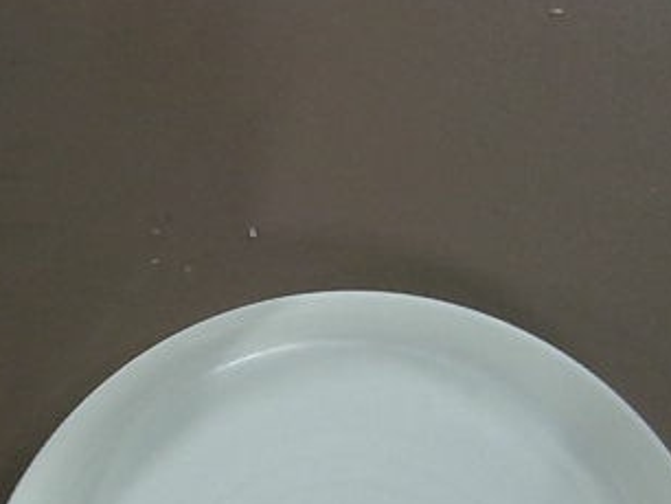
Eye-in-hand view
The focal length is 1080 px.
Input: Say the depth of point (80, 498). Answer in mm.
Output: 268 millimetres
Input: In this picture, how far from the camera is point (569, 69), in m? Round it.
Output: 0.30 metres
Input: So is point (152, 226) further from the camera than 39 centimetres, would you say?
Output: no
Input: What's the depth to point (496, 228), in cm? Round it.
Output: 30 centimetres
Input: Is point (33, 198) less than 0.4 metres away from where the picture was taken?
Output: yes
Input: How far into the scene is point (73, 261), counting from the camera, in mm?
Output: 290 millimetres
